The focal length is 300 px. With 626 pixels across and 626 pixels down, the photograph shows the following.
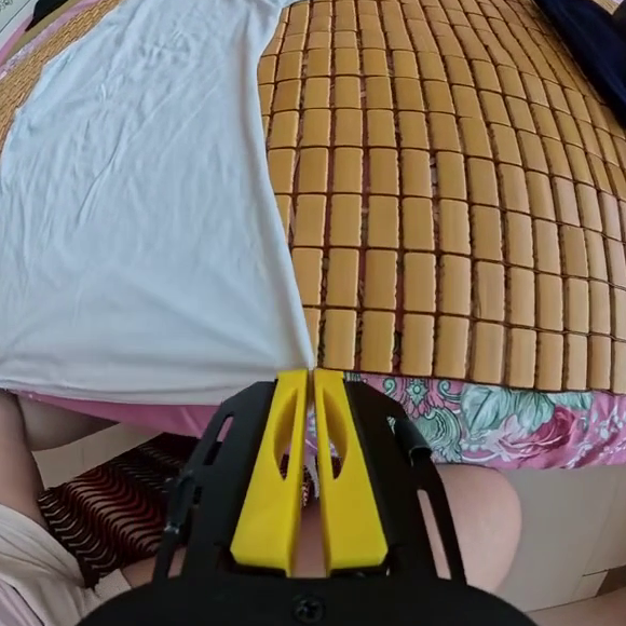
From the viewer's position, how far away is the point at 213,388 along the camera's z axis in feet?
0.642

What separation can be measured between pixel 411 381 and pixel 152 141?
11.24 inches

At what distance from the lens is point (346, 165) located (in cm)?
20.0

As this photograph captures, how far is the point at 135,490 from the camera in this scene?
30.8 cm

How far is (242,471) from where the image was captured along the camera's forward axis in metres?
0.069

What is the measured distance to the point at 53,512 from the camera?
0.242 metres

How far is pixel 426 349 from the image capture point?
17.5 cm

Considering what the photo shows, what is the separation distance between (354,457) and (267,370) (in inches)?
4.77

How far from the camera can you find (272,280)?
0.624ft

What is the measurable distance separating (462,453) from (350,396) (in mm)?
139

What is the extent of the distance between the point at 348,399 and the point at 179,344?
14.7cm

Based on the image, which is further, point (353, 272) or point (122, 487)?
point (122, 487)

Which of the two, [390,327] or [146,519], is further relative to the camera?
[146,519]

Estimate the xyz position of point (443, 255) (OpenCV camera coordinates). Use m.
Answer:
(0.081, -0.038, 0.181)

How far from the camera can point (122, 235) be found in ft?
0.711

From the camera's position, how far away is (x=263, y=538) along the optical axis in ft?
0.172

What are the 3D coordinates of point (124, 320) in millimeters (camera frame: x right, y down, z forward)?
(-144, 0, 207)

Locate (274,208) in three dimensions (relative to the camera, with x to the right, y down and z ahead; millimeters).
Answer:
(-25, -69, 194)

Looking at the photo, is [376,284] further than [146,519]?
No

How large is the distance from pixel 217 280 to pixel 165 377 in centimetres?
8.0

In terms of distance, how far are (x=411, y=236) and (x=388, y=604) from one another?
18.7cm
